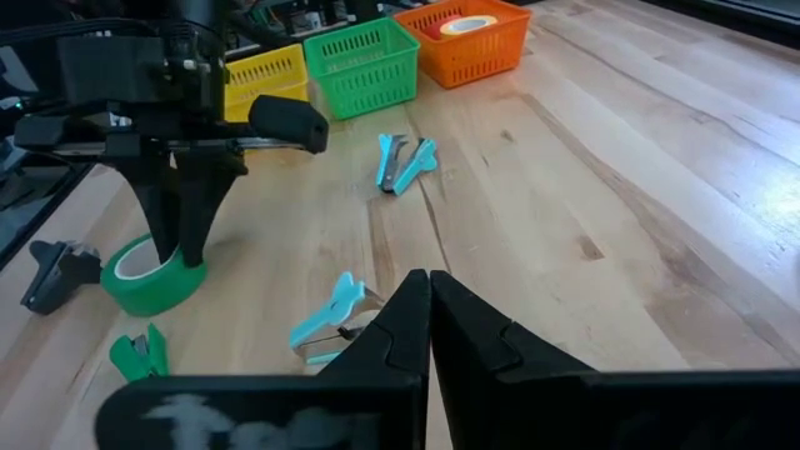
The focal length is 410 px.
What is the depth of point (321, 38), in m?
0.498
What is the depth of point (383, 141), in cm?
32.8
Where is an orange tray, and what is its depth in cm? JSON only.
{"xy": [463, 58], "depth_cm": 41.3}
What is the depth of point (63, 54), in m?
0.196
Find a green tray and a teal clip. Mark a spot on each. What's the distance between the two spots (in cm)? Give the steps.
Green tray: at (373, 39), depth ~ 51.0 cm
Teal clip: at (393, 180), depth ~ 31.0 cm
Gap in the image plane ~ 20.0 cm
Depth gap = 51.0 - 31.0 = 20.0 cm
Straight-line distance = sqrt(gap in the image plane**2 + depth gap**2) = sqrt(20.0**2 + 20.0**2) = 28.3 cm
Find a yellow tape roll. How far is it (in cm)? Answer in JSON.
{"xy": [468, 24], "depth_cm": 43.5}
